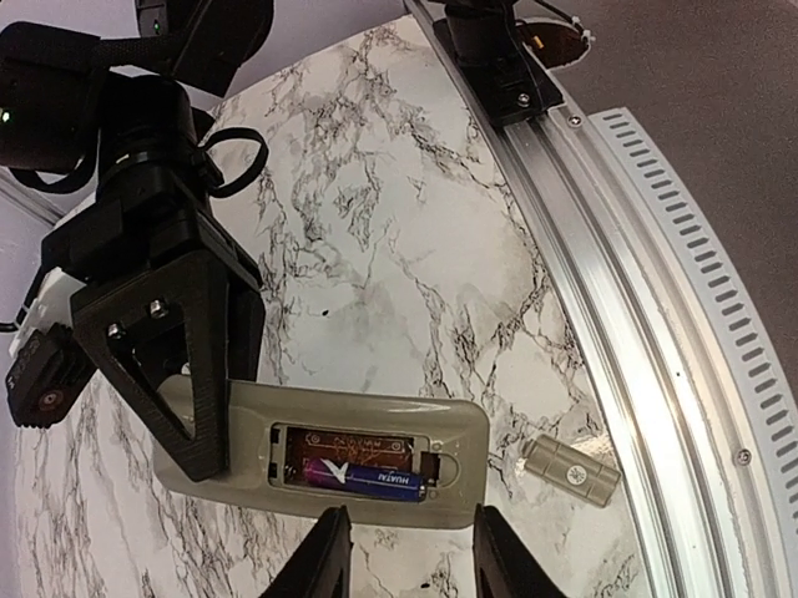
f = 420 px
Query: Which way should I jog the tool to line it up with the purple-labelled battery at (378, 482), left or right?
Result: left
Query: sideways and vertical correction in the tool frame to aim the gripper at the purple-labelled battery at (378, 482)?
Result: left by 1.1 cm, down by 2.3 cm
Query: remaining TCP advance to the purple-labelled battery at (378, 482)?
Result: 3.6 cm
